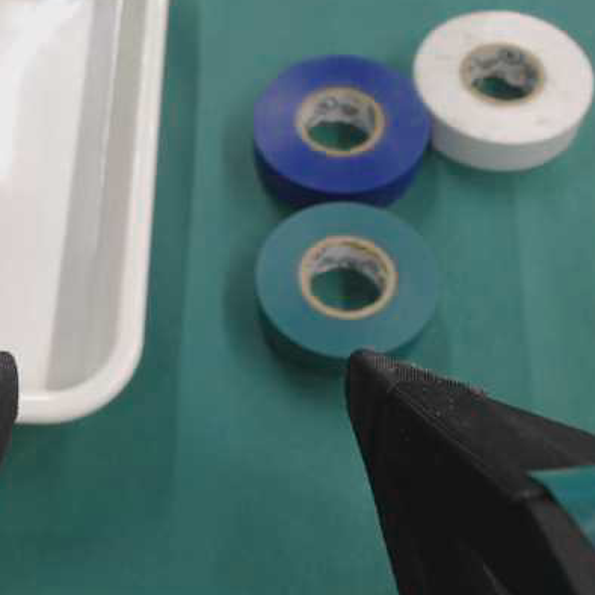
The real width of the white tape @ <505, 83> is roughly 0.074 metres.
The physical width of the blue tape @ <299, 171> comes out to 0.074 metres.
